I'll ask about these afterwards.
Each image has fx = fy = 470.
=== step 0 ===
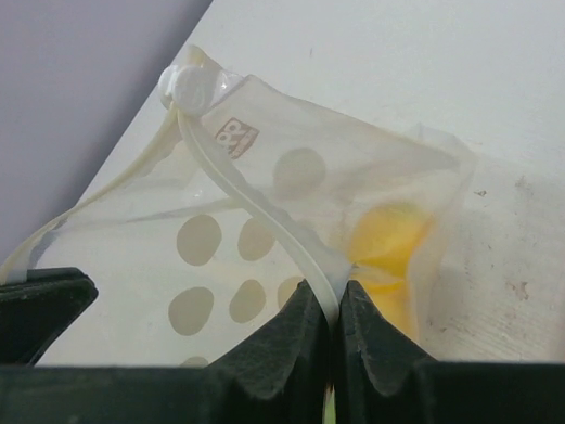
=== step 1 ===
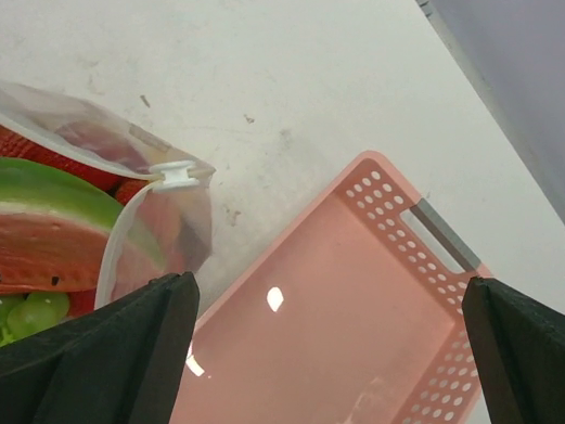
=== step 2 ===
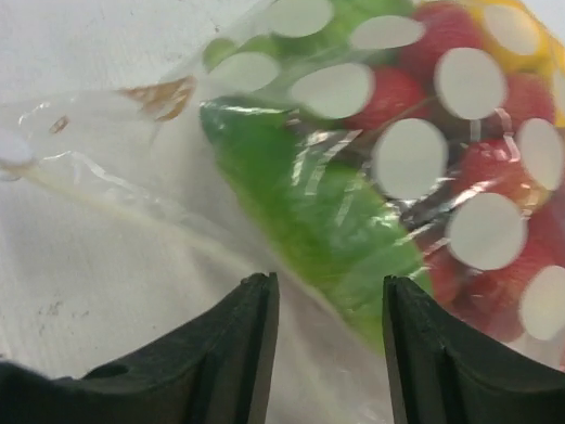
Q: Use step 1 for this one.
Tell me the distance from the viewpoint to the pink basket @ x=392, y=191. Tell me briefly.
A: Approximately 403 mm.
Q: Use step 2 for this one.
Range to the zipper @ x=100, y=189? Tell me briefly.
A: Maybe 253 mm.
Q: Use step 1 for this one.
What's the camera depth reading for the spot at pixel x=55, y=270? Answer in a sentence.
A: The spot at pixel x=55, y=270 sits about 242 mm away.
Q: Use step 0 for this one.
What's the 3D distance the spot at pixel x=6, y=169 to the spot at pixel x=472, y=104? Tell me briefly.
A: Roughly 529 mm.
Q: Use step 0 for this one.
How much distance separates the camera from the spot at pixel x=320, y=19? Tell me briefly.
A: Maybe 590 mm.
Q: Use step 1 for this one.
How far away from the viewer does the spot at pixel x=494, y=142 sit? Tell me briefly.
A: 554 mm, roughly.
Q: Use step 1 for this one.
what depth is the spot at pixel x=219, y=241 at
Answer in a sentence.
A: It's 417 mm away.
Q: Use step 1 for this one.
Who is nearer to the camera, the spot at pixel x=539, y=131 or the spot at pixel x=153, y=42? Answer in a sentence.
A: The spot at pixel x=153, y=42 is in front.
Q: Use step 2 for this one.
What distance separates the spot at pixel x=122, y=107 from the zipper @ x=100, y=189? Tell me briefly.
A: Approximately 46 mm.
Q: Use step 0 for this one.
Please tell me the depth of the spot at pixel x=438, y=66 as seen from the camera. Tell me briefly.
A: Looks like 496 mm.
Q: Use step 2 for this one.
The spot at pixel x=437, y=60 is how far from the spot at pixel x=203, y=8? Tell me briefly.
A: Close to 164 mm.
